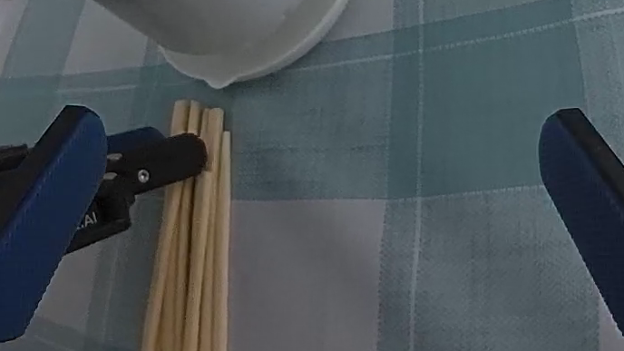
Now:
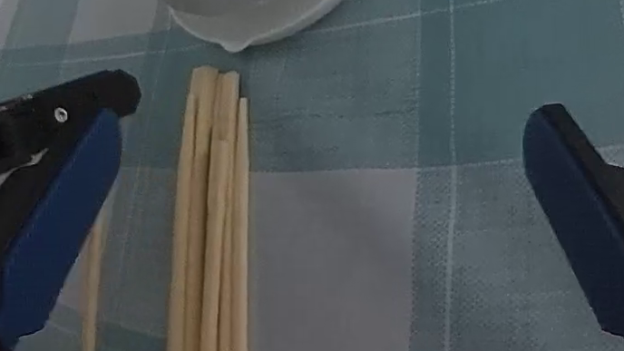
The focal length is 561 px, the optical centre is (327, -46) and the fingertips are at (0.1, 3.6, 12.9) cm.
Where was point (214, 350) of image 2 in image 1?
out of view
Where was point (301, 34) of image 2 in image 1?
[282, 73]
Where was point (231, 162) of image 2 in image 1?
[214, 191]
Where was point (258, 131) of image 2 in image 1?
[240, 162]
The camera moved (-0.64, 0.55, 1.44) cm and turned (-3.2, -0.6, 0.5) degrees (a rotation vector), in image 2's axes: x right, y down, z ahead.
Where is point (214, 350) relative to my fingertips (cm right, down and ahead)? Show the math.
Match in image 1: out of view, so can't triangulate
Depth by eye ~ 16.0 cm
Right of the camera ~ -4.0 cm
Down from the camera ~ 14.0 cm
From the fingertips = (right, down, depth) - fingertips = (-4.0, 14.0, 16.0) - (0.1, 3.6, 12.9) = (-4.1, 10.4, 3.1) cm
Would closing now pinch that exact spot? no
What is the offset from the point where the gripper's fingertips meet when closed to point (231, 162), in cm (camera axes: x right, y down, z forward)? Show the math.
Match in image 1: (214, 191)
Lens distortion: too large to triangulate
Depth by eye ~ 20.5 cm
Right of the camera ~ -3.7 cm
Down from the camera ~ 8.1 cm
From the fingertips = (right, down, depth) - fingertips = (-3.7, 8.1, 20.5) - (0.1, 3.6, 12.9) = (-3.8, 4.5, 7.6) cm
Would closing now pinch that exact spot? no
